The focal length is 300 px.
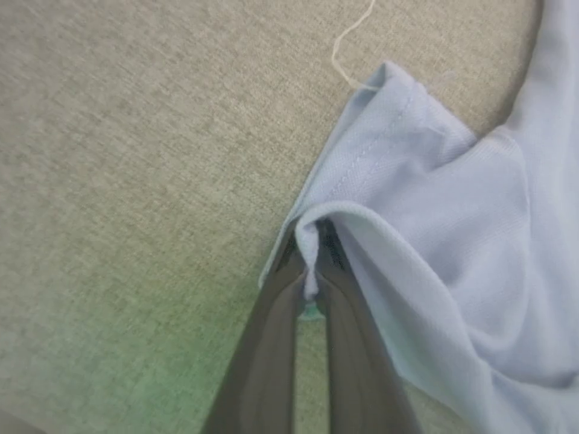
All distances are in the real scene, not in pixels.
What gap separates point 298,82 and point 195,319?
0.293ft

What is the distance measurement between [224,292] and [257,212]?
0.096ft

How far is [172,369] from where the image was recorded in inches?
3.92

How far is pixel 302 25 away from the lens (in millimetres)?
105

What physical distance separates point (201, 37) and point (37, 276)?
9.3 cm

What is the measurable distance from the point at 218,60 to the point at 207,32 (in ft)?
0.035

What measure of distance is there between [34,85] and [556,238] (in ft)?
0.667

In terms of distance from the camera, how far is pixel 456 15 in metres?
0.120

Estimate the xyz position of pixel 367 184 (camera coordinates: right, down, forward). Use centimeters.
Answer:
(2.9, -1.3, 10.9)

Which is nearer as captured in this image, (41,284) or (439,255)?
(41,284)

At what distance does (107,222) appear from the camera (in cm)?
9.4

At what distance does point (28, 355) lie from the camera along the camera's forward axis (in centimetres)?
9.3

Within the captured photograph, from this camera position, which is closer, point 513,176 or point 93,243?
point 93,243

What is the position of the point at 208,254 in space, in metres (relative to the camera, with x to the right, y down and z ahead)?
(-0.026, 0.012, 0.099)

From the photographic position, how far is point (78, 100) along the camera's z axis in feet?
0.302

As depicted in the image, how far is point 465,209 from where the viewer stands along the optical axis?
0.116m

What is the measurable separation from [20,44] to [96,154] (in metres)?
0.042

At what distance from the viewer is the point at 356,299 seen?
72mm

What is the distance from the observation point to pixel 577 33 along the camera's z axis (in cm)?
13.3

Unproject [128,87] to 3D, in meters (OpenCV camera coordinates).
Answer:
(-0.052, -0.042, 0.094)

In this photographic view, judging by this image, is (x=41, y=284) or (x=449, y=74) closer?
(x=41, y=284)
